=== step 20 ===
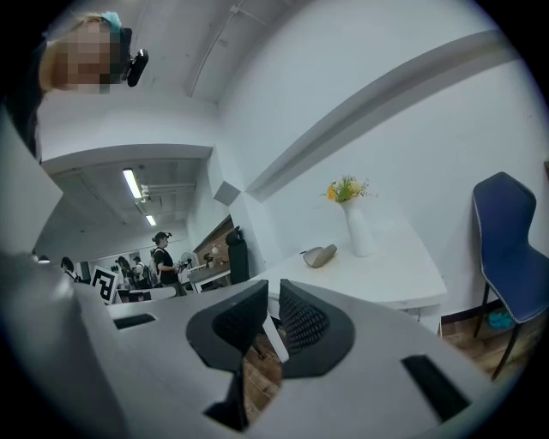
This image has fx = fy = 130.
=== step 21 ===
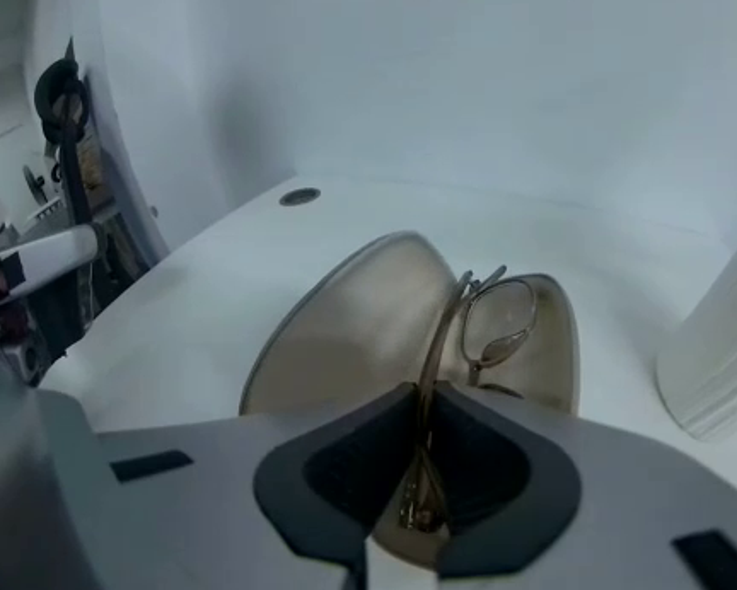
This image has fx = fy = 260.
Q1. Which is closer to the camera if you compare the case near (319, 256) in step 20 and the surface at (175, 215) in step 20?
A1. The case near (319, 256) in step 20

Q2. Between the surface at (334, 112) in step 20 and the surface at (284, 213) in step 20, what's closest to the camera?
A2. The surface at (334, 112) in step 20

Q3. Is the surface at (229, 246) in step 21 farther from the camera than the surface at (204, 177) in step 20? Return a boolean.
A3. False

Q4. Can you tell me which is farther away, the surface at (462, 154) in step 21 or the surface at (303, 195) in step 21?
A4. The surface at (303, 195) in step 21

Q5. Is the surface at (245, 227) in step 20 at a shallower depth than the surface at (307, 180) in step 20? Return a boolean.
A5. False

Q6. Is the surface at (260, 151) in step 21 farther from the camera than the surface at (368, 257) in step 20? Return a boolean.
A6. True

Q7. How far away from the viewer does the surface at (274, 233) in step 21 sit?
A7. 34.1 cm

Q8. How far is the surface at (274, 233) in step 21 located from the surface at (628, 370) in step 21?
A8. 40.5 cm

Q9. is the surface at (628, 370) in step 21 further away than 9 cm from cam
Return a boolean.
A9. True

